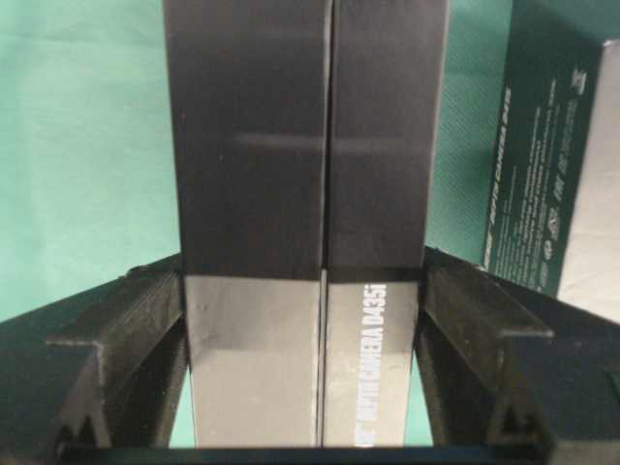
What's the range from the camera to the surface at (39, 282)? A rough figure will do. 28 centimeters.
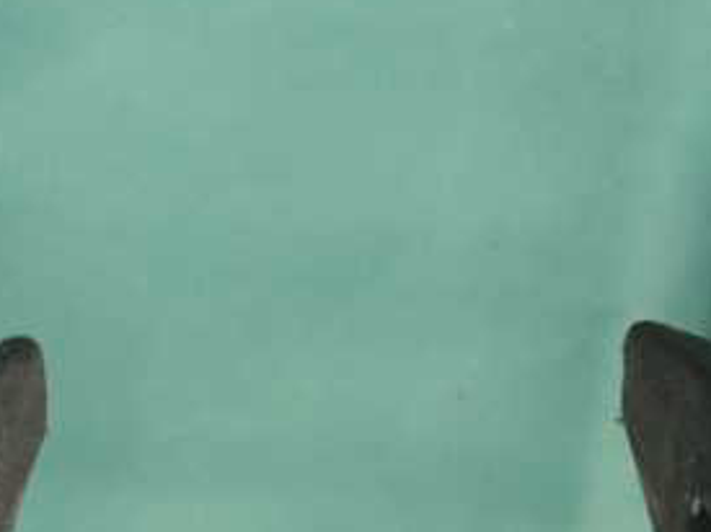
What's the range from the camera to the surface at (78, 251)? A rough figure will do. 39 centimeters.
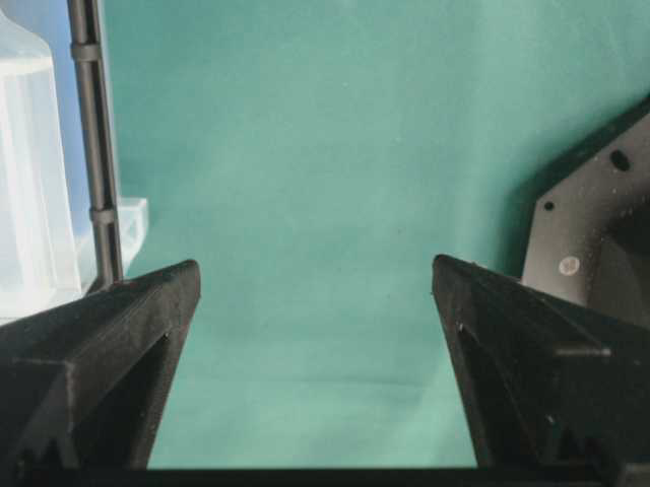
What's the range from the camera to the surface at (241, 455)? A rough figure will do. 43 centimeters.
